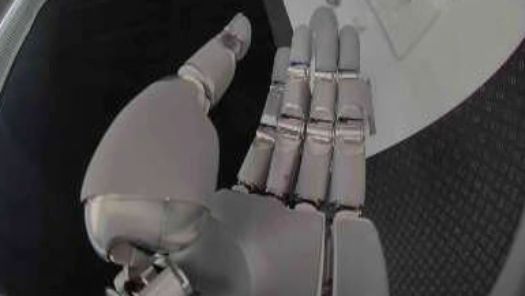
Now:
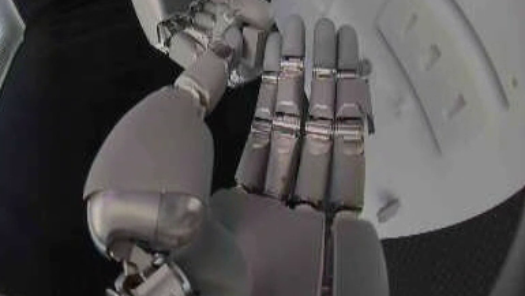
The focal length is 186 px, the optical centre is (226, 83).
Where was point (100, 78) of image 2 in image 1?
[119, 36]
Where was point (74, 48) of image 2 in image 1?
[96, 10]
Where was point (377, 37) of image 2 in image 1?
out of view
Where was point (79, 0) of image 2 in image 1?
out of view
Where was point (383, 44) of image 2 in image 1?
out of view
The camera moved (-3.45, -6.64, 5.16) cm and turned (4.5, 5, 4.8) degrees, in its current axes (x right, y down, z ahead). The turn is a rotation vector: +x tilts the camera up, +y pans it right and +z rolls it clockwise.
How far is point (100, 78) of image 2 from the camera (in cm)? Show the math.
Match in image 1: (119, 36)
Lens distortion: too large to triangulate
Depth ~ 87.8 cm
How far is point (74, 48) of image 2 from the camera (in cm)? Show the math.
Match in image 1: (96, 10)
Lens distortion: too large to triangulate
Depth ~ 101.1 cm
